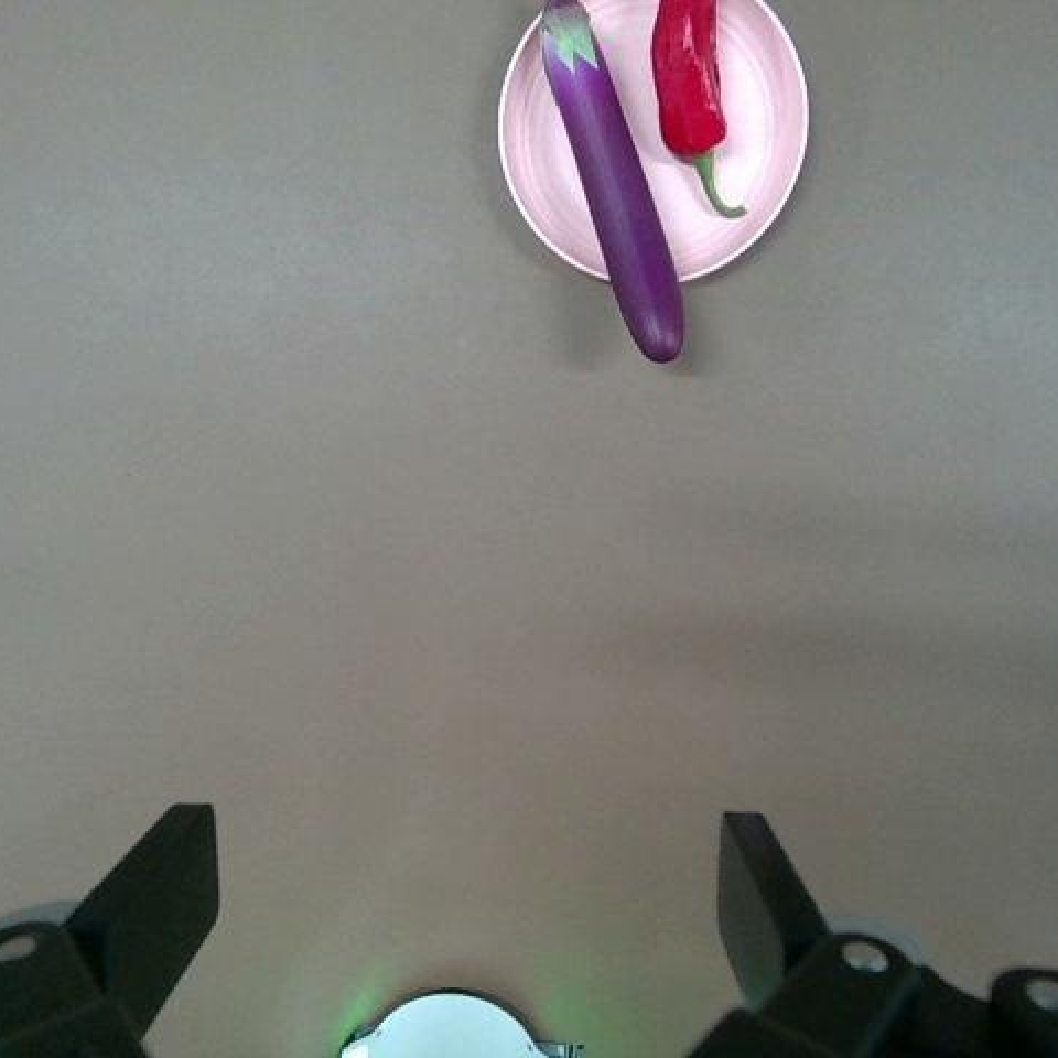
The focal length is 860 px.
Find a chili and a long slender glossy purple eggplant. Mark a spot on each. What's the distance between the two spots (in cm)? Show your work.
Chili: pixel (699, 120), depth ≈ 53.3 cm
Long slender glossy purple eggplant: pixel (576, 71), depth ≈ 51.8 cm
Difference across the image ≈ 8.2 cm
Depth difference = 53.3 - 51.8 = 1.5 cm
Total distance = sqrt(difference across the image^2 + depth difference^2) = sqrt(8.2^2 + 1.5^2) = 8.3 cm
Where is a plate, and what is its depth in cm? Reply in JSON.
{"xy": [763, 76], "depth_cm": 55.5}
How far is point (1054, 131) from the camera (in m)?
0.563
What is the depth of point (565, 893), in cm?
68.8
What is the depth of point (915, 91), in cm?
56.2
